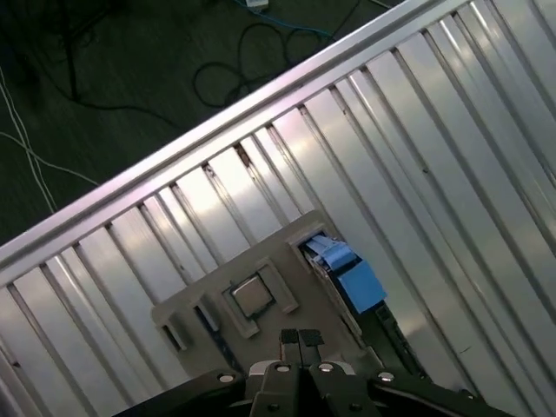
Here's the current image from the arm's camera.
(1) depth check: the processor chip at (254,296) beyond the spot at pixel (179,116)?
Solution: Nope.
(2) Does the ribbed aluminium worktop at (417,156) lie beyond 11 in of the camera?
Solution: Yep.
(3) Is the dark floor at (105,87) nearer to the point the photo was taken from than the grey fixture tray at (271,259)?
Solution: Nope.
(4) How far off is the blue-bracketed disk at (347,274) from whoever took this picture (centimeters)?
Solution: 20.8 cm, roughly.
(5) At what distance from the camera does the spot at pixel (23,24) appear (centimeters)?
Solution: 116.8 cm.
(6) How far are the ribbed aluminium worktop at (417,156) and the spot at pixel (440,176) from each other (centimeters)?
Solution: ~3.3 cm
